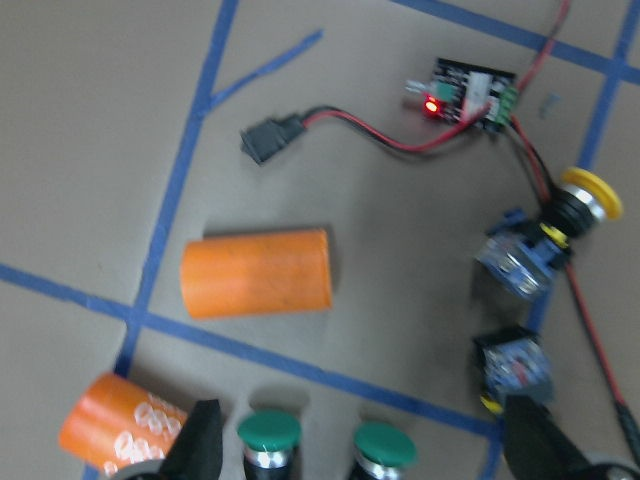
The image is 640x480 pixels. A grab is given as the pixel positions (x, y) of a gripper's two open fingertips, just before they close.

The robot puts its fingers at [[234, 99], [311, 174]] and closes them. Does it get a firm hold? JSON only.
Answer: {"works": true}

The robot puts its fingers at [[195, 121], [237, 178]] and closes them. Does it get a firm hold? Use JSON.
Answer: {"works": false, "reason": "misses"}

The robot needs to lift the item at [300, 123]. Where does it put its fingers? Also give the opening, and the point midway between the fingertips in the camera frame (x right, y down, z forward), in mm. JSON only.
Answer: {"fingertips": [[253, 108], [294, 165]], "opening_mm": 42, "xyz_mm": [-30, -64, 285]}

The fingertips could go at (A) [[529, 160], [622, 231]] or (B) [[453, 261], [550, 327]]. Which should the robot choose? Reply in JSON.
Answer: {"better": "A", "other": "blocked"}

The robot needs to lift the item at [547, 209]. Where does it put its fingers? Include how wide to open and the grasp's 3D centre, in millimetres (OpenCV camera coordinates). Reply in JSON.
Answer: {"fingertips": [[502, 183], [583, 277]], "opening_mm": 77, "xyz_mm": [135, -7, 284]}

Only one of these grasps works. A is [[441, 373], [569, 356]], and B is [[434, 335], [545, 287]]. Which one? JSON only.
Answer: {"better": "A", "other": "slips"}

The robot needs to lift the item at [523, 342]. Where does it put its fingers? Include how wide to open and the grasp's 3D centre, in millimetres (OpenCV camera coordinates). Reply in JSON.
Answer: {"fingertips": [[459, 373], [549, 351]], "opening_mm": 59, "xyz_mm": [114, 76, 290]}

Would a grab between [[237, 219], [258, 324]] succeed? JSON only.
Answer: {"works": true}

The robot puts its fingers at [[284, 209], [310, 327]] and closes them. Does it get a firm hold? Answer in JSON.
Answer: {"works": true}

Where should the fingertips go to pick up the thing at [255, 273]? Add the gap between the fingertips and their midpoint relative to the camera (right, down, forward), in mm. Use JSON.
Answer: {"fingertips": [[256, 216], [266, 325]], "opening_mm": 66, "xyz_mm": [-37, 18, 278]}

